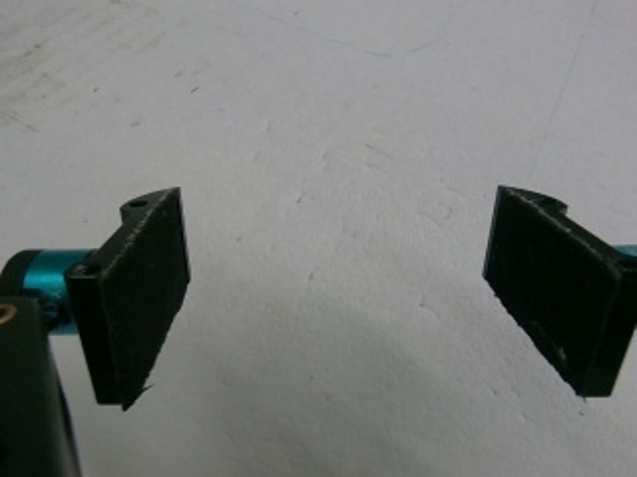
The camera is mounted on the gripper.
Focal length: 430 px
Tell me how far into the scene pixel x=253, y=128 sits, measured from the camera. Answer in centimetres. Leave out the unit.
18.4
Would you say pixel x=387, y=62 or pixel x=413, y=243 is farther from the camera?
pixel x=387, y=62
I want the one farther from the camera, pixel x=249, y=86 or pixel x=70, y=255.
pixel x=249, y=86
